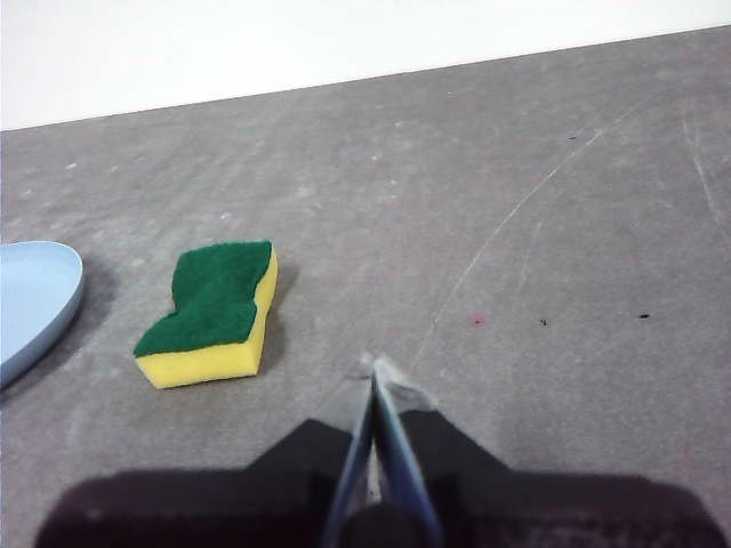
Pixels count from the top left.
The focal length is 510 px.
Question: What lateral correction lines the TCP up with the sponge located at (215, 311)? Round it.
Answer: 4 inches to the left.

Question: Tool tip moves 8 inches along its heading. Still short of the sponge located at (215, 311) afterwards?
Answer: No.

